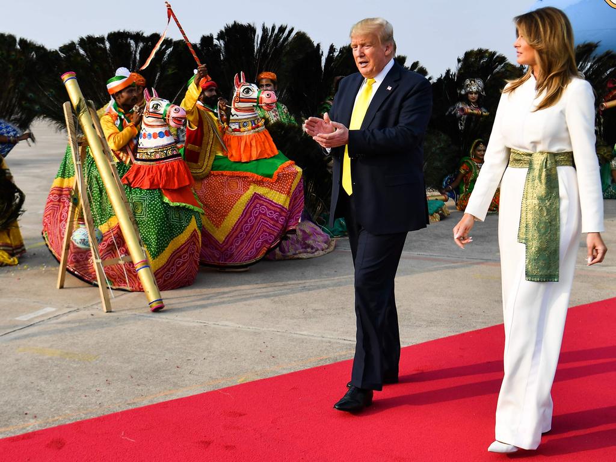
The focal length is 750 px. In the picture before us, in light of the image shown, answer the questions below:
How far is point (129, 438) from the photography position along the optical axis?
3230mm

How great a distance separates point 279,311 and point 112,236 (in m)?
1.43

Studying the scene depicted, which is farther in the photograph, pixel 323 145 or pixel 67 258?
pixel 67 258

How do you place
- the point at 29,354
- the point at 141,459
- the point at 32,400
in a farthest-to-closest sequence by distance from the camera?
1. the point at 29,354
2. the point at 32,400
3. the point at 141,459

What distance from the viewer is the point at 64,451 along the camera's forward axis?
3117 millimetres

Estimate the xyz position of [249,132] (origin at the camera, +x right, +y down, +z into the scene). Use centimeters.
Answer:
(-51, -85, 650)

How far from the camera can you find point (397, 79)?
136 inches

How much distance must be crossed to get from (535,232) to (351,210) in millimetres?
973

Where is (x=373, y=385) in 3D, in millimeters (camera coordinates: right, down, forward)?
(305, 717, 3469)

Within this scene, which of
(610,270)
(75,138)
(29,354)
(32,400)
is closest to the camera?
(32,400)

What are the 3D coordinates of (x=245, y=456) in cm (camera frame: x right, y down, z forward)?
(-25, 92, 306)

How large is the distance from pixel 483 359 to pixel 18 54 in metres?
5.33

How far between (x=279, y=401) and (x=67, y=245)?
285 cm

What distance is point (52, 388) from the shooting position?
12.6 feet

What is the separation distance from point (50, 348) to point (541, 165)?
3.06m

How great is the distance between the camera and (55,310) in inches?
210

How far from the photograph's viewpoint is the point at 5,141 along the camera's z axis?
263 inches

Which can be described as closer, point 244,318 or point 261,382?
point 261,382

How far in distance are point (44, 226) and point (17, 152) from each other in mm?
17246

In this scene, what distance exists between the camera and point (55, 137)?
3250cm

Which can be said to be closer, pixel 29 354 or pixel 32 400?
pixel 32 400

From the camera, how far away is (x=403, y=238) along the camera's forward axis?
355cm

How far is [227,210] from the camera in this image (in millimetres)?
6418
